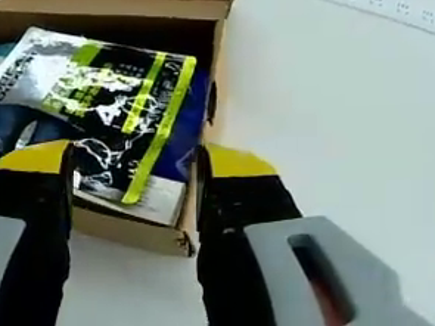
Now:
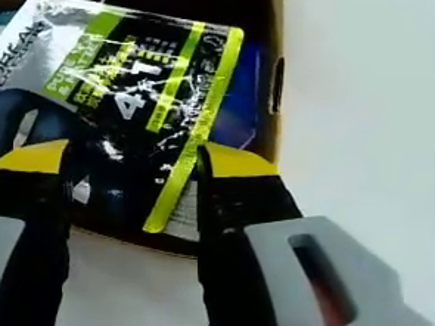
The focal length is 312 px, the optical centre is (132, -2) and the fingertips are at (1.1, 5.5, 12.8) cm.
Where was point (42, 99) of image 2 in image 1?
[38, 112]
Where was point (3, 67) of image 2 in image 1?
[2, 86]
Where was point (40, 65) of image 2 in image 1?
[35, 86]
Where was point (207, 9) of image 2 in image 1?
[169, 42]
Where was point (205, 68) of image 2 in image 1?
[166, 86]
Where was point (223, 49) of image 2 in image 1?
[179, 72]
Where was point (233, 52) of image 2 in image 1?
[187, 75]
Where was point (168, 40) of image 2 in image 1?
[137, 66]
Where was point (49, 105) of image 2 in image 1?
[45, 116]
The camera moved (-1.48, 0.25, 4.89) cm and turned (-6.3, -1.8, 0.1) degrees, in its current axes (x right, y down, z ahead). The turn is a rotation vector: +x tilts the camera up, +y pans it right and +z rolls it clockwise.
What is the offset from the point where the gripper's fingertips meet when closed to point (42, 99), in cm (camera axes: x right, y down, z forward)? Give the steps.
In image 1: (38, 112)
Lens distortion: too large to triangulate
Estimated depth: about 16.2 cm
Right of the camera: about -5.1 cm
Down from the camera: about 5.6 cm
Offset = (right, down, depth) - fingertips = (-5.1, 5.6, 16.2) - (1.1, 5.5, 12.8) = (-6.2, 0.1, 3.4) cm
Would the fingertips close on that exact spot? no
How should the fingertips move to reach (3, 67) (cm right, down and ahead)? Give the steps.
In image 1: (2, 86)
Lens distortion: too large to triangulate
Estimated depth: about 18.6 cm
Right of the camera: about -8.4 cm
Down from the camera: about 4.5 cm
Offset = (right, down, depth) - fingertips = (-8.4, 4.5, 18.6) - (1.1, 5.5, 12.8) = (-9.5, -1.0, 5.8) cm
Would the fingertips close on that exact spot? no
